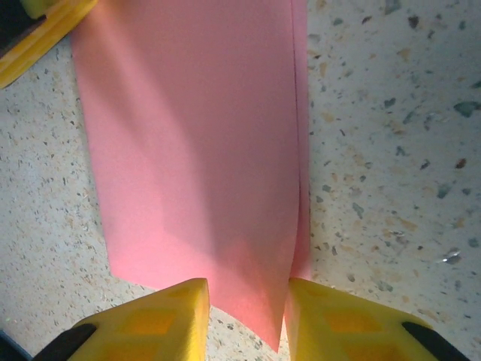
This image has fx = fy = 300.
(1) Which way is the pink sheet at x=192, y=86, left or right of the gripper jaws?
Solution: Left.
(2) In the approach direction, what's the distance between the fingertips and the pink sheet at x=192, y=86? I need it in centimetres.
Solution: About 3.0 cm.
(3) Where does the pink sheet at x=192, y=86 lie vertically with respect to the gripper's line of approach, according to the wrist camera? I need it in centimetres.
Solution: 5.8 cm up.
